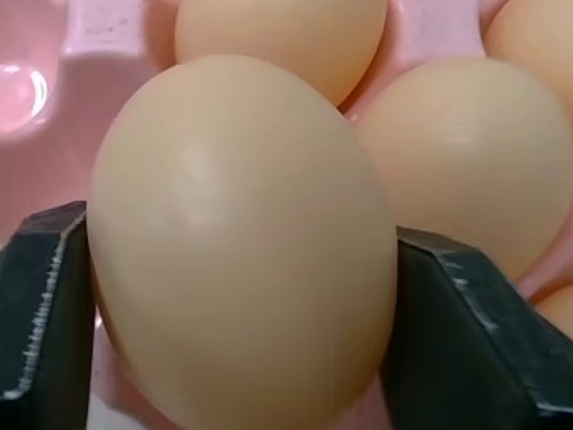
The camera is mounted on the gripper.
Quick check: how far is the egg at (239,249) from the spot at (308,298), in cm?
1.0 cm
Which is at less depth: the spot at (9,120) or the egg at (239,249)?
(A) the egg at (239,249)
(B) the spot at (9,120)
A
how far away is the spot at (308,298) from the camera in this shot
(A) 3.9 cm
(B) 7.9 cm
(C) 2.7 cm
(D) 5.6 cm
B
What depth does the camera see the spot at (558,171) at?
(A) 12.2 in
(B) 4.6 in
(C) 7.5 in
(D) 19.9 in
B
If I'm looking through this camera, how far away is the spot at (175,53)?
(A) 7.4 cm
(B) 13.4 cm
B
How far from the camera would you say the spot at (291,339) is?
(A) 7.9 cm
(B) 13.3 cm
A
